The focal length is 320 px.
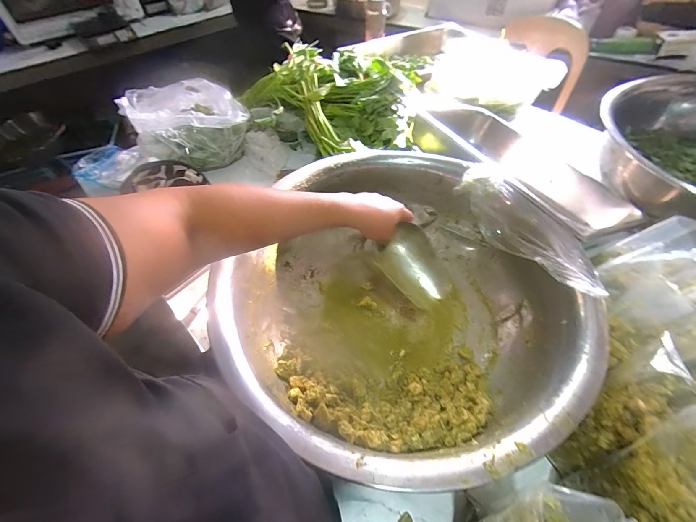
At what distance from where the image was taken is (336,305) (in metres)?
0.63

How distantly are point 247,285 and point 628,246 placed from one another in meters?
0.60

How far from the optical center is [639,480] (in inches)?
13.47

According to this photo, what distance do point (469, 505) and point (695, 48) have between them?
6.240 ft

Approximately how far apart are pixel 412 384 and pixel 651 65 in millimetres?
1793

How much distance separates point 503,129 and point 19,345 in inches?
42.20

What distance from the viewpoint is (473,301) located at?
63.9 centimetres

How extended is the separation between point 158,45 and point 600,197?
7.878ft

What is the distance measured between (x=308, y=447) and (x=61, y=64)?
2.14 meters

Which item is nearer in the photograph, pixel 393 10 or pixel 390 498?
pixel 390 498

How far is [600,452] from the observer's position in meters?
0.40

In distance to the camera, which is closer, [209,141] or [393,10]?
[209,141]

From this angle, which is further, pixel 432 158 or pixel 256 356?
pixel 432 158

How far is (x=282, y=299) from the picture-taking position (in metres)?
0.62

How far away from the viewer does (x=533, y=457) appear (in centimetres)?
33.4

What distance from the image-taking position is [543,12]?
1.51 meters

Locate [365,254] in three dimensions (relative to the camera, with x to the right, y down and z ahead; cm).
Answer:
(3.8, -1.3, 68.2)

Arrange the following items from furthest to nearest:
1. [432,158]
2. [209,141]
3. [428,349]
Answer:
[209,141] > [432,158] > [428,349]

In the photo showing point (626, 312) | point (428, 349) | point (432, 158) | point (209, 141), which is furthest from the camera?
point (209, 141)

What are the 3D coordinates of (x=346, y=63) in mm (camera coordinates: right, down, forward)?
(-5, -649, 1059)

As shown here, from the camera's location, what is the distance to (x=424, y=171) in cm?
65.1

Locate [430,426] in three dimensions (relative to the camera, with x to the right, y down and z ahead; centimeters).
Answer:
(11.0, 22.3, 43.2)

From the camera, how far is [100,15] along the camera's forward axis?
160.2cm
